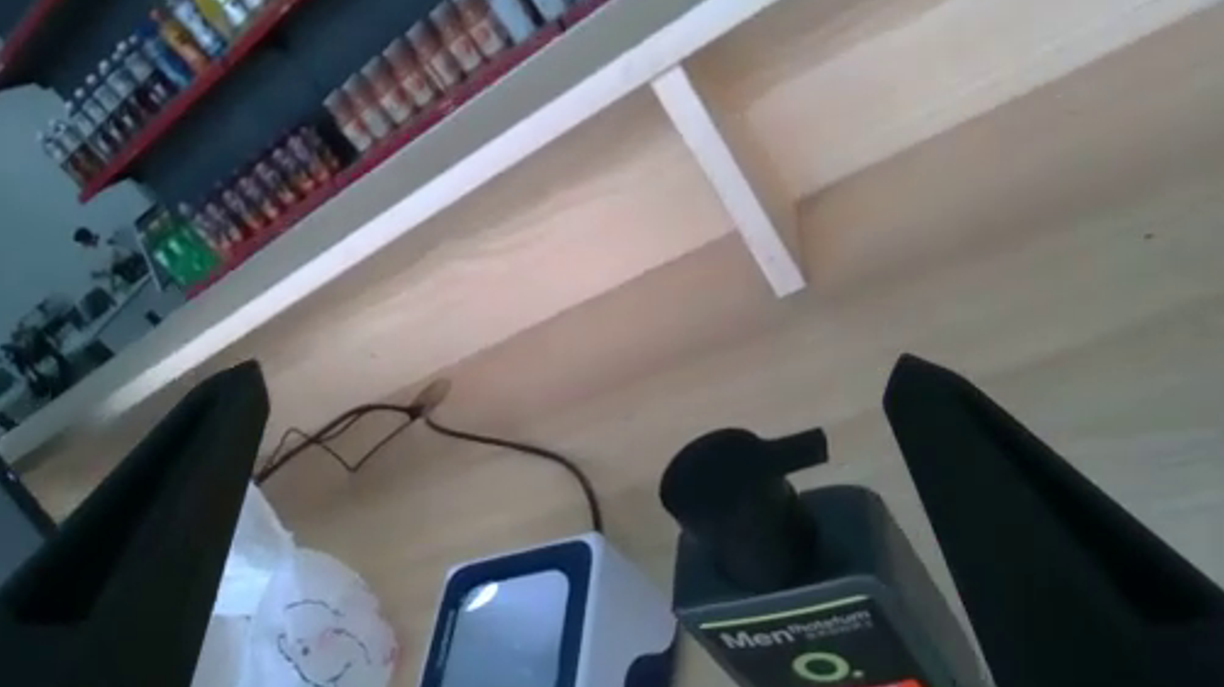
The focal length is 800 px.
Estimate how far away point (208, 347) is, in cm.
61.4
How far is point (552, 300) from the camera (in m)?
0.64
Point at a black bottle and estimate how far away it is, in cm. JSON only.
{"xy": [810, 602], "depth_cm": 20.9}
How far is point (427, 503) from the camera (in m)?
0.57
